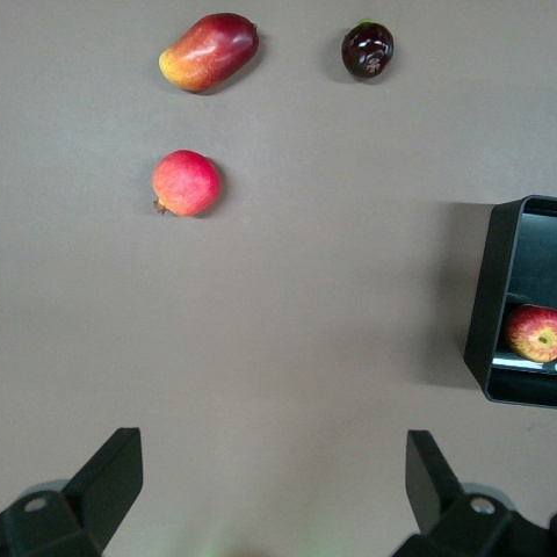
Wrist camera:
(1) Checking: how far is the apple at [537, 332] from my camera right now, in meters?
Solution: 0.552 meters.
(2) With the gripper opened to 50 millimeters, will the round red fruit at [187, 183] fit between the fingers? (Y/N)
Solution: N.
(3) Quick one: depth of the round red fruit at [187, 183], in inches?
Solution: 20.7 inches.
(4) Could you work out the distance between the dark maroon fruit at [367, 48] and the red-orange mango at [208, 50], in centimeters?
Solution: 18.3 centimeters.
